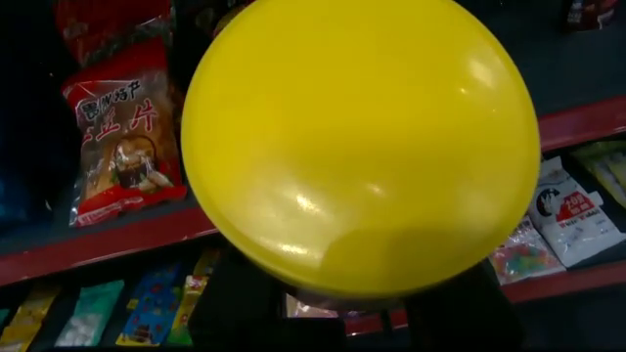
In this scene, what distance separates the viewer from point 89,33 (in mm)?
526

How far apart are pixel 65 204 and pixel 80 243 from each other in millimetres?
126

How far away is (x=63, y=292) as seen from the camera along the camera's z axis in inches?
36.96

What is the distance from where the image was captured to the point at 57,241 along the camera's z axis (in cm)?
44.2

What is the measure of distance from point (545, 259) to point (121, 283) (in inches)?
41.17

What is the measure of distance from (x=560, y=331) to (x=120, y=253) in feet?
3.536

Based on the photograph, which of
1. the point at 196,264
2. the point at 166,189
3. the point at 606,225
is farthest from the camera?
the point at 196,264

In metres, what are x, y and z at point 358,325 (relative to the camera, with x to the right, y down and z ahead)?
(0.099, 0.303, 0.687)

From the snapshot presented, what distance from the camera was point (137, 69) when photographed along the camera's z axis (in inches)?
18.91

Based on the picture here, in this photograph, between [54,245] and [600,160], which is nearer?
[54,245]

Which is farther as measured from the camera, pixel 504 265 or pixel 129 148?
pixel 504 265

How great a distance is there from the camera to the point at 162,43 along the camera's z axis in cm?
50.1

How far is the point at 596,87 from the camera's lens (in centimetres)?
35.2

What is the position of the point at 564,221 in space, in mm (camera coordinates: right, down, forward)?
(516, 74, 646)

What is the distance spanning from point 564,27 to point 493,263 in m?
0.435

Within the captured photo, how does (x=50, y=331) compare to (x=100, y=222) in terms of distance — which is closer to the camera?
(x=100, y=222)

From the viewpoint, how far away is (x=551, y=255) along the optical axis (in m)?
0.629

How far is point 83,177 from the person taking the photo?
462 mm

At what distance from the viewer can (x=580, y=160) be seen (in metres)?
0.754

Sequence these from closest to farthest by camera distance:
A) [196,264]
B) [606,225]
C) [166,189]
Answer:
[166,189]
[606,225]
[196,264]

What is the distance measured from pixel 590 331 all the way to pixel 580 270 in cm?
39.6

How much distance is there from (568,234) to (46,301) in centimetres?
135.0

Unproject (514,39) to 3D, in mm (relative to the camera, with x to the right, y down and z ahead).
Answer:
(306, -221, 476)
